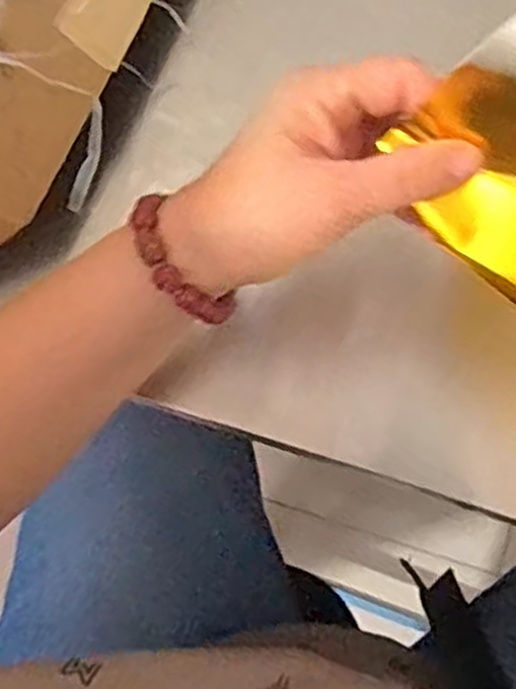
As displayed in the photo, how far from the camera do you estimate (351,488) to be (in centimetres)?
104.2

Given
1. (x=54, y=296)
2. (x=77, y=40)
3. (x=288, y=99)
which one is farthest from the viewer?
(x=77, y=40)

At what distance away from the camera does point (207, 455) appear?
0.55 meters

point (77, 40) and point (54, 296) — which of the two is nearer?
point (54, 296)

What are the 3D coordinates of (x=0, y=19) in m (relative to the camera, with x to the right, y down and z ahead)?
(-0.118, -0.152, 0.372)

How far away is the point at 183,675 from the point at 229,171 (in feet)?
0.64

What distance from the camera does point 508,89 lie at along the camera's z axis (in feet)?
0.91

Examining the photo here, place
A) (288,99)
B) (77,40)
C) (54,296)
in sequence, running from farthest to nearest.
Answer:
(77,40), (54,296), (288,99)

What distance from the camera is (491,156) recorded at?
0.956ft

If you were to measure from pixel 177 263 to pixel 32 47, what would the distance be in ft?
0.51

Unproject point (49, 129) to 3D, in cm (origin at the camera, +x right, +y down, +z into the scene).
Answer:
(-10.2, -10.9, 40.3)

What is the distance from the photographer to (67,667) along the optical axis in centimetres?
31.5

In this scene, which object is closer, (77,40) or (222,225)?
(222,225)

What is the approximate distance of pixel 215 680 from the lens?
0.33m

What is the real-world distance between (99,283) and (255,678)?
0.17 metres

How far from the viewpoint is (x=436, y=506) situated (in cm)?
100.2

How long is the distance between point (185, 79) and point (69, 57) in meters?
0.08

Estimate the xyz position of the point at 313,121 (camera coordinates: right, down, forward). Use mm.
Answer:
(21, -85, 291)

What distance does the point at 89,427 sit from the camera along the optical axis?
1.202 ft

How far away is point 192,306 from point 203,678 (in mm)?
144

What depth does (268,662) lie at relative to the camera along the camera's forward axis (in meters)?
0.34

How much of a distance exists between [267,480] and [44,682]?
0.74 meters
